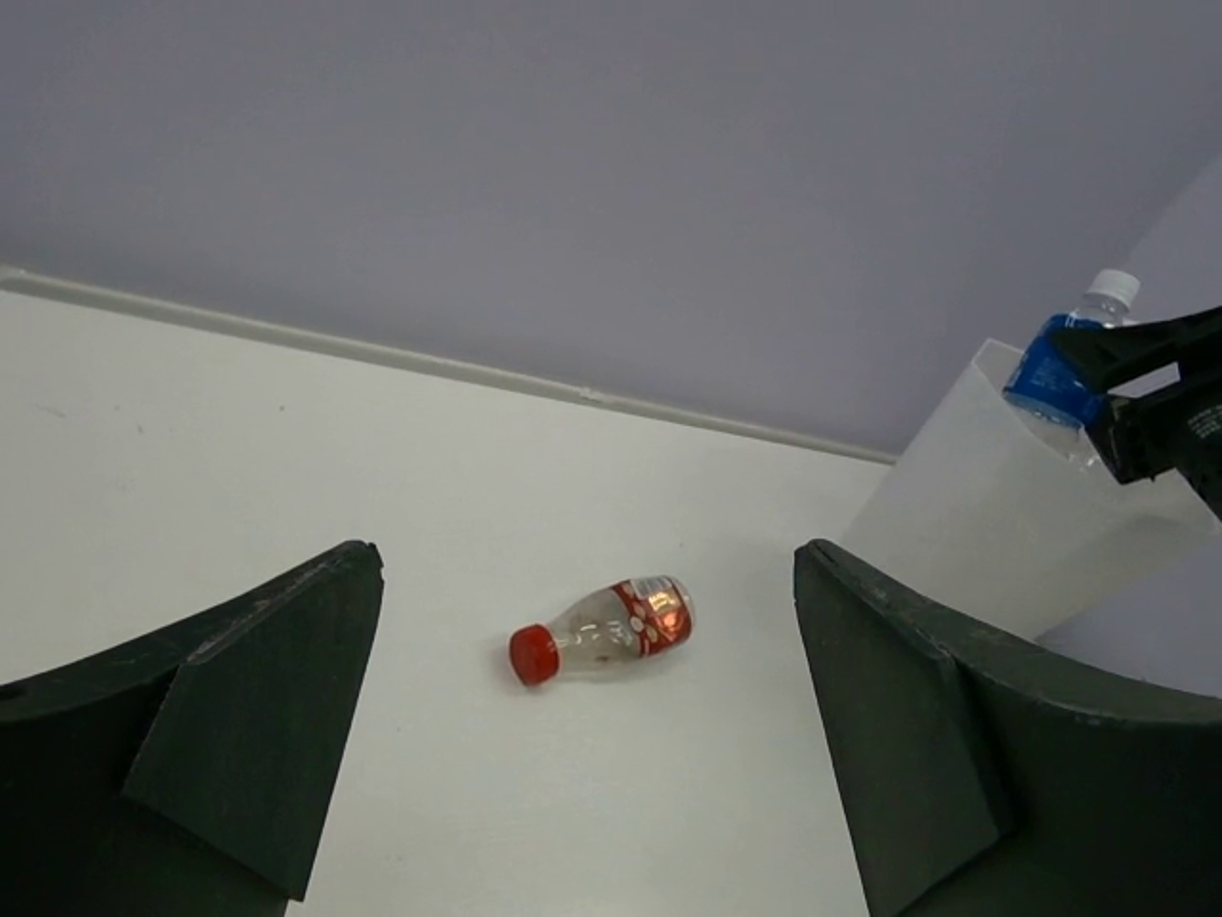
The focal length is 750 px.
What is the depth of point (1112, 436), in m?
0.500
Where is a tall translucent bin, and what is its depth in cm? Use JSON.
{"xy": [993, 516], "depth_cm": 54.1}
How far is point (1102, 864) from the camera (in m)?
0.061
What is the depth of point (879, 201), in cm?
76.6
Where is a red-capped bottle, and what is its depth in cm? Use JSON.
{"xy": [608, 627], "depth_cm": 54.8}
